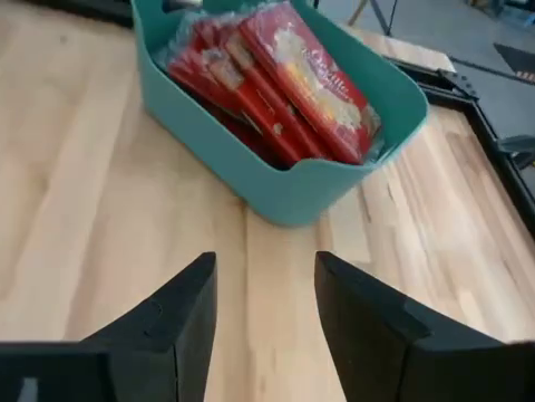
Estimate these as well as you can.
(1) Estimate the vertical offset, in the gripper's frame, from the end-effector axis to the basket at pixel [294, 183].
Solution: 1.3 inches down
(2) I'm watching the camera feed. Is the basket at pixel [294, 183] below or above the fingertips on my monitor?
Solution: above
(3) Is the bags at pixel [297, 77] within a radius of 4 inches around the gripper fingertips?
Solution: no
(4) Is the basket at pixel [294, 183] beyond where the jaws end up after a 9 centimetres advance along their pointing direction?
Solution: yes
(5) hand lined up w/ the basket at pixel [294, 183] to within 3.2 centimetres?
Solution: no
